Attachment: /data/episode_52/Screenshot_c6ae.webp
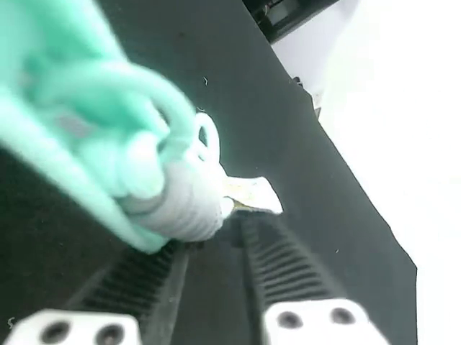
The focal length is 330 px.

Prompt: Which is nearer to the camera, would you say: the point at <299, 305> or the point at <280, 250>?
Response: The point at <299, 305>

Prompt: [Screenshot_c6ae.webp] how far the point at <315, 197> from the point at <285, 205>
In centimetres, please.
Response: About 6.8 cm

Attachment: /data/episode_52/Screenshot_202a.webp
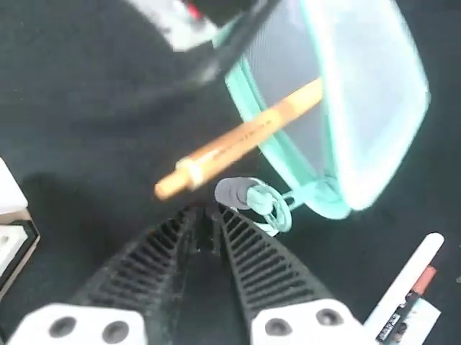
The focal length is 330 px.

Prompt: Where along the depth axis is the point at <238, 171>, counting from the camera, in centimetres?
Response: About 26.5 cm

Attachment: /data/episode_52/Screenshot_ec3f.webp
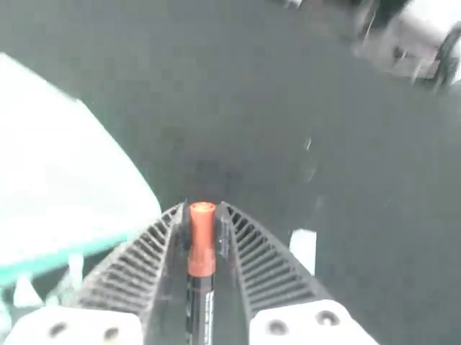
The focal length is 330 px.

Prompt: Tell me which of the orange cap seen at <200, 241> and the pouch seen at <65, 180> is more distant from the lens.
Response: The pouch

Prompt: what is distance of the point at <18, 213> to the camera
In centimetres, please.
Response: About 25.0 cm

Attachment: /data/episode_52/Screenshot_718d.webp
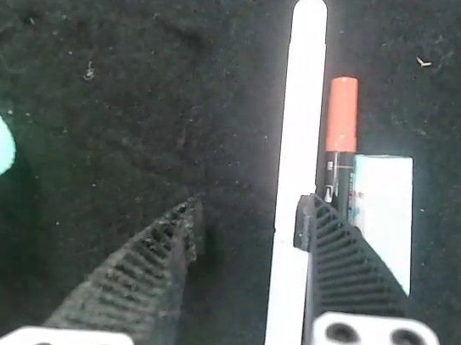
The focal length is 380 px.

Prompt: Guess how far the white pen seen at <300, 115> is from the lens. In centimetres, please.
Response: About 13.3 cm

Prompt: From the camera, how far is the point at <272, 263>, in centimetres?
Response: About 14.1 cm

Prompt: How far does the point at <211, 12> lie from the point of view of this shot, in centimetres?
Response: About 13.4 cm

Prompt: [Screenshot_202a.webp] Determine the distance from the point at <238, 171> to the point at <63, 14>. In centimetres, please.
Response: About 18.4 cm

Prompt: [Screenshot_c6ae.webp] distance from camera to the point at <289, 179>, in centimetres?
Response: About 36.8 cm

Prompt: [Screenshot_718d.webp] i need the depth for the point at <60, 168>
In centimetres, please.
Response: About 13.3 cm

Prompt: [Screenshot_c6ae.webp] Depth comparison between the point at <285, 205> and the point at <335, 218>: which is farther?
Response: The point at <335, 218>

